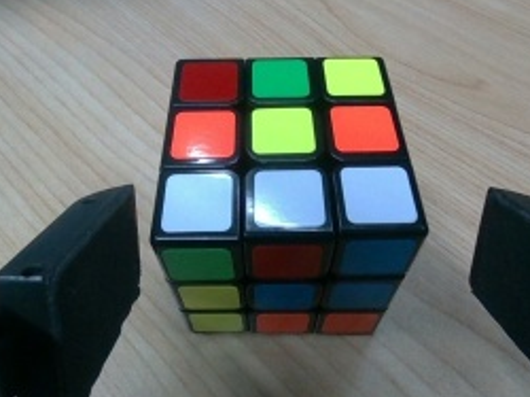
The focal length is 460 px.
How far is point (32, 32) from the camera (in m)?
0.221
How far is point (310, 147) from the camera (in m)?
0.088
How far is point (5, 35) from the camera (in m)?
0.220
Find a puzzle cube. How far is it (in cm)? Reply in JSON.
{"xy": [289, 221], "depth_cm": 7.9}
